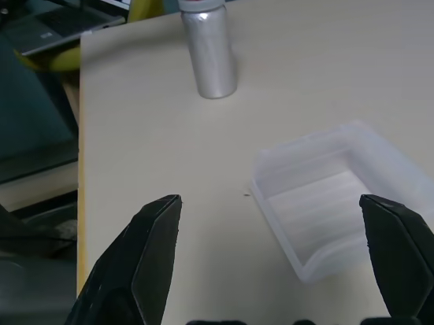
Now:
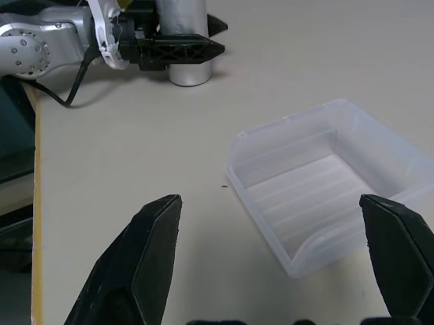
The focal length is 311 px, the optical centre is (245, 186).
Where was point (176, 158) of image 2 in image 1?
[202, 166]
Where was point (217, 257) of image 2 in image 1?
[237, 260]
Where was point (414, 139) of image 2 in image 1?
[427, 159]
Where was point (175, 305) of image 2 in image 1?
[198, 301]
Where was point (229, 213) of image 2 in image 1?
[249, 221]
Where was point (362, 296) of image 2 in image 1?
[368, 303]
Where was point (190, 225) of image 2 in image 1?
[213, 230]
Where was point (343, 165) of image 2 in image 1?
[357, 181]
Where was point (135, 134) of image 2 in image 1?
[165, 142]
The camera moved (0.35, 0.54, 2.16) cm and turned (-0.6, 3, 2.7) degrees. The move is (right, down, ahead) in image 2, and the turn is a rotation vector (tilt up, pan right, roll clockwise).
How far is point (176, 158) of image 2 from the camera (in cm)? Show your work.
In image 1: (202, 166)
Lens distortion: small
With the camera's turn undone = (202, 166) rotated by (0.6, -3, -2.7) degrees = (184, 165)
Disparity in x = 184 - 176 = 8 px, too small to triangulate
Estimated depth ≈ 28.2 cm
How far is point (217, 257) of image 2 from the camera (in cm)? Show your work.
In image 1: (237, 260)
Lens distortion: small
With the camera's turn undone = (237, 260) rotated by (0.6, -3, -2.7) degrees = (224, 257)
Disparity in x = 224 - 217 = 7 px, too small to triangulate
Estimated depth ≈ 20.0 cm
